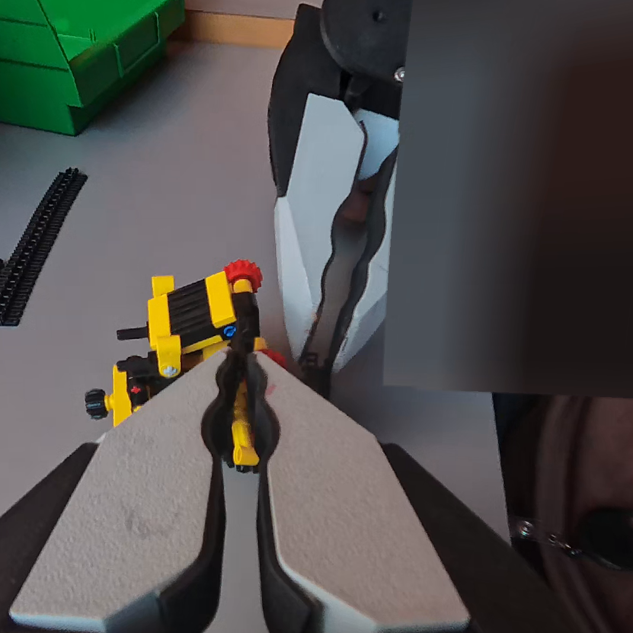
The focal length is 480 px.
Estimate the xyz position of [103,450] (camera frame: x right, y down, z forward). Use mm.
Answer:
(-42, 27, 85)

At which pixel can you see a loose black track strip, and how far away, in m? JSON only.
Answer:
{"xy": [35, 250], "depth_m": 0.285}

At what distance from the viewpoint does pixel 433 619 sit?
0.201 ft

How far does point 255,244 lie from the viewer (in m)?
0.32

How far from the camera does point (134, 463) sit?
0.270ft

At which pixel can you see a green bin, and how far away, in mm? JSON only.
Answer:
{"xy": [43, 15], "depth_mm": 326}

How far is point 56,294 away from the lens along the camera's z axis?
0.26 meters

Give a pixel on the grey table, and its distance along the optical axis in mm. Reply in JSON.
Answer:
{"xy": [168, 175], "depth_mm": 366}

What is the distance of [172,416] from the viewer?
9.7cm

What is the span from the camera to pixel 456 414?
0.792 feet

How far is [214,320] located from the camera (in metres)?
0.16

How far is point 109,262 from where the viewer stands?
0.29 metres
